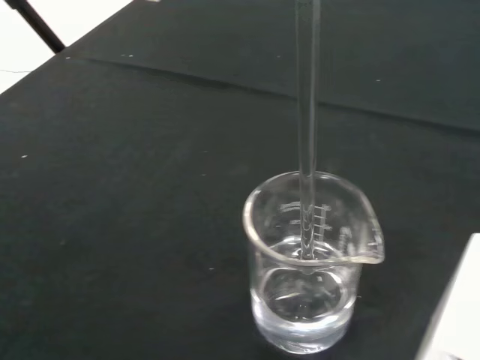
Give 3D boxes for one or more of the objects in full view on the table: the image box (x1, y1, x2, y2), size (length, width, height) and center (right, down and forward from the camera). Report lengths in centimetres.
1. clear glass beaker: [243, 172, 384, 354]; [6.7, 6.5, 9.5]; [3.9, 5.1, 27.1] cm

